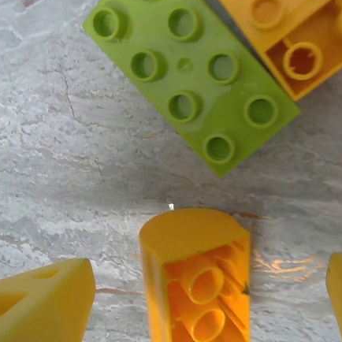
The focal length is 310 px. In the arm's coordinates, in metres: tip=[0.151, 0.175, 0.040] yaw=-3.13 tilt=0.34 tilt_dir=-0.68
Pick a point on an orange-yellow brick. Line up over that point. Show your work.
Orange-yellow brick: pixel (195, 275)
Going straight down, the gripper lands at: (214, 261)
Error right in the image ≈ -0.005 m
Error up in the image ≈ -0.003 m
Image right, in the arm's axes = (cos(yaw), sin(yaw)) = (cos(-3.13), sin(-3.13)) = (-1.000, -0.012)
Image up, in the arm's axes = (-sin(yaw), cos(yaw)) = (0.012, -1.000)
Move = error right · image right + error up · image up = -0.005 · (-1.000, -0.012) + (-0.003) · (0.012, -1.000) = (0.005, 0.003) m
Target = tip + move = (0.151, 0.175) + (0.005, 0.003) = (0.156, 0.178) m
Length of the move = √(0.005² + 0.003²) = 0.006 m
Lined up before moving (within 0.02 m)? 0.006 < 0.02, so yes
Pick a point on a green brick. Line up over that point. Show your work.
Green brick: pixel (190, 62)
Going straight down, the gripper lands at: (214, 261)
Error right in the image ≈ -0.006 m
Error up in the image ≈ 0.061 m
Image right, in the arm's axes = (cos(yaw), sin(yaw)) = (cos(-3.13), sin(-3.13)) = (-1.000, -0.012)
Image up, in the arm's axes = (-sin(yaw), cos(yaw)) = (0.012, -1.000)
Move = error right · image right + error up · image up = -0.006 · (-1.000, -0.012) + 0.061 · (0.012, -1.000) = (0.007, -0.061) m
Target = tip + move = (0.151, 0.175) + (0.007, -0.061) = (0.158, 0.114) m
Length of the move = √(0.007² + (-0.061)²) = 0.061 m
Lined up before moving (within 0.02 m)? 0.061 ≥ 0.02, so no
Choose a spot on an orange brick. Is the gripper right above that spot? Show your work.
Orange brick: pixel (299, 10)
Going straight down, the gripper lands at: (214, 261)
Error right in the image ≈ 0.023 m
Error up in the image ≈ 0.073 m
Image right, in the arm's axes = (cos(yaw), sin(yaw)) = (cos(-3.13), sin(-3.13)) = (-1.000, -0.012)
Image up, in the arm's axes = (-sin(yaw), cos(yaw)) = (0.012, -1.000)
Move = error right · image right + error up · image up = 0.023 · (-1.000, -0.012) + 0.073 · (0.012, -1.000) = (-0.022, -0.073) m
Target = tip + move = (0.151, 0.175) + (-0.022, -0.073) = (0.129, 0.102) m
Length of the move = √((-0.022)² + (-0.073)²) = 0.076 m
Lined up (within 0.02 m)? 0.076 ≥ 0.02, so no
